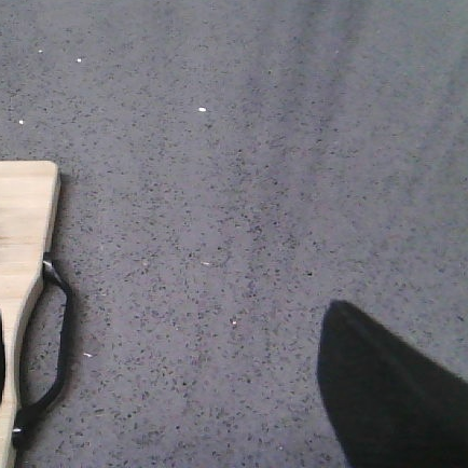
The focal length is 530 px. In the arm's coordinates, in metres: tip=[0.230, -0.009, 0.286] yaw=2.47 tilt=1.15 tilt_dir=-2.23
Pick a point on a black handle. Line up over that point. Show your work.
Black handle: at (30, 413)
Going straight down, the gripper lands: below the image
Gap right in the image ≈ -0.076 m
Gap up in the image ≈ 0.052 m
Image right, in the arm's axes = (cos(yaw), sin(yaw)) = (cos(2.47), sin(2.47)) = (-0.783, 0.622)
Image up, in the arm's axes = (-sin(yaw), cos(yaw)) = (-0.622, -0.783)
Move = gap right × image right + gap up × image up = -0.076 × (-0.783, 0.622) + 0.052 × (-0.622, -0.783) = (0.027, -0.088) m
New position = tip + move = (0.230, -0.009) + (0.027, -0.088) = (0.257, -0.097) m
Distance to move = √(0.027² + (-0.088)²) = 0.092 m
Lined up already (within 0.02 m)? 0.092 ≥ 0.02, so no
